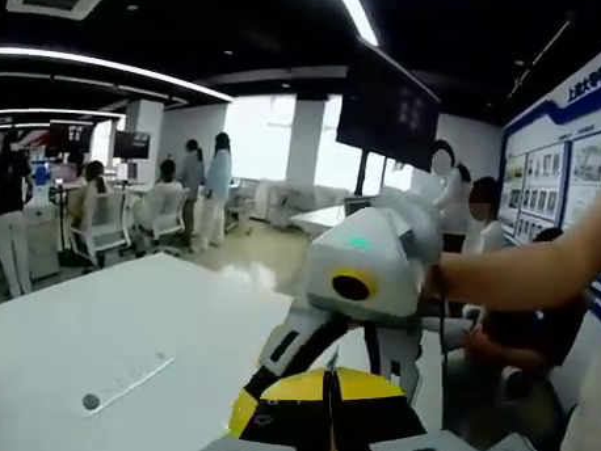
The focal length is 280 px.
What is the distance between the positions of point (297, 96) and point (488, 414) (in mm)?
5688

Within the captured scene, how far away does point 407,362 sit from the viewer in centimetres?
15.9

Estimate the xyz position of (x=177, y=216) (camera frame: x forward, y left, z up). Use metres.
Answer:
(3.114, 1.475, 0.115)

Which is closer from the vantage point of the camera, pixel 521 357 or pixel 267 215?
pixel 521 357

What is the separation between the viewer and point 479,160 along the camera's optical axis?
3.859m

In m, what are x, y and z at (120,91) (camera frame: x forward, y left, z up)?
(4.672, 4.059, 2.991)

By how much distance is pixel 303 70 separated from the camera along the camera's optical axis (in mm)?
3992

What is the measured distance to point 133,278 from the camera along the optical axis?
2.902 ft

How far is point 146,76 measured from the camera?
423.9 centimetres

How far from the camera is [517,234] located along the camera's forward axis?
8.492 feet

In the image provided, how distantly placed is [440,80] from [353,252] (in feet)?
13.174

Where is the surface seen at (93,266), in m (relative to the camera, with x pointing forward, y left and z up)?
(2.255, 2.142, -0.381)

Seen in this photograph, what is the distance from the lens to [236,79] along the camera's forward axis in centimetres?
447.7

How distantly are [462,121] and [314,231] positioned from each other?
3.551 m

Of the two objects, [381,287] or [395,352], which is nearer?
[381,287]

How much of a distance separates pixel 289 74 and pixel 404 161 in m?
3.881

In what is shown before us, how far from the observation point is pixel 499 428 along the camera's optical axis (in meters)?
0.889

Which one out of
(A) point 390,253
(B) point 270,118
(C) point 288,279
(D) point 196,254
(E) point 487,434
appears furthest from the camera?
(B) point 270,118

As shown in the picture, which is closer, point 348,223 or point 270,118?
point 348,223

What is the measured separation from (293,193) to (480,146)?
349.8cm

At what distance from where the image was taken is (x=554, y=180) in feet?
5.854

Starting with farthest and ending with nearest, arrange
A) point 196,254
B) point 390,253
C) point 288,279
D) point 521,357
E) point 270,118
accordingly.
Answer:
1. point 270,118
2. point 196,254
3. point 288,279
4. point 521,357
5. point 390,253

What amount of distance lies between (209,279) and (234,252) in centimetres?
288.7
